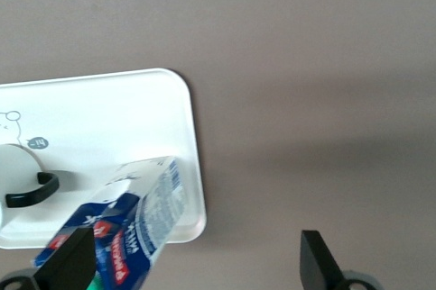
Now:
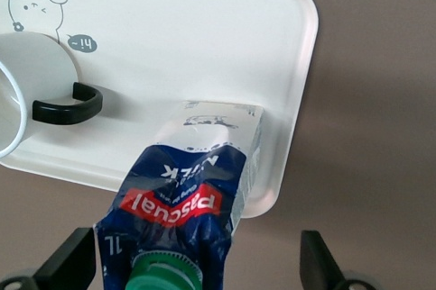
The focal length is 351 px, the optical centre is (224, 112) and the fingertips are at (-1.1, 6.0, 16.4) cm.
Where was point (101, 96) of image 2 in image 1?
[57, 177]
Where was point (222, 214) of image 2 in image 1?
[106, 236]
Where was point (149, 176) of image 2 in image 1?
[74, 225]
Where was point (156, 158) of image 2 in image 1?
[82, 213]
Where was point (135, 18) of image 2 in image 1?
[69, 117]
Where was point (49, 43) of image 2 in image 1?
[13, 150]
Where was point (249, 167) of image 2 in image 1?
[170, 203]
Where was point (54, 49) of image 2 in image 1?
[18, 153]
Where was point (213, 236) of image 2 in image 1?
[97, 250]
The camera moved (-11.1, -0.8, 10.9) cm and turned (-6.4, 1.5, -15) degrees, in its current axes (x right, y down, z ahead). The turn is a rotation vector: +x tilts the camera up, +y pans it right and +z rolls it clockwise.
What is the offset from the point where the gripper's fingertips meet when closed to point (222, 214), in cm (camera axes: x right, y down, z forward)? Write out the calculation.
Same point in image 1: (106, 236)
Lens distortion: small
Without the rotation = (106, 236) rotated by (6.4, -1.5, 15) degrees = (76, 160)
Parallax in x = 76 - 222 = -146 px
Pixels from centre = 76 - 224 = -148 px
Depth = (focal length × move right - pixels from centre × move ahead) / parallax = (351 × (-11.1) - (-148) × 10.9) / (-146) = (-3896.1 - (-1613.2)) / (-146) = -2282.9 / (-146) = 15.6 cm
Right of the camera = (x - centre x) × depth / focal length = (222 - 224) × 15.6 / 351 = -0.1 cm
Down from the camera = (y - centre y) × depth / focal length = (214 - 112) × 15.6 / 351 = 4.5 cm
From the fingertips = (right, down, depth) - fingertips = (-0.1, 4.5, 15.6) - (-1.1, 6.0, 16.4) = (1.0, -1.5, -0.8) cm
If I closed now, would that point be between the fingertips? maybe
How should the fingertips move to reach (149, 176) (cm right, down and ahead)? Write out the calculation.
Same point in image 1: (74, 225)
Lens distortion: small
Without the rotation = (74, 225) rotated by (6.4, -1.5, 15) degrees = (48, 142)
Parallax in x = 48 - 149 = -101 px
Pixels from centre = 48 - 224 = -176 px
Depth = (focal length × move right - pixels from centre × move ahead) / parallax = (351 × (-11.1) - (-176) × 10.9) / (-101) = (-3896.1 - (-1918.4)) / (-101) = -1977.7 / (-101) = 19.6 cm
Right of the camera = (x - centre x) × depth / focal length = (149 - 224) × 19.6 / 351 = -4.2 cm
Down from the camera = (y - centre y) × depth / focal length = (176 - 112) × 19.6 / 351 = 3.6 cm
From the fingertips = (right, down, depth) - fingertips = (-4.2, 3.6, 19.6) - (-1.1, 6.0, 16.4) = (-3.1, -2.4, 3.2) cm
If I closed now, would that point be between the fingertips? no
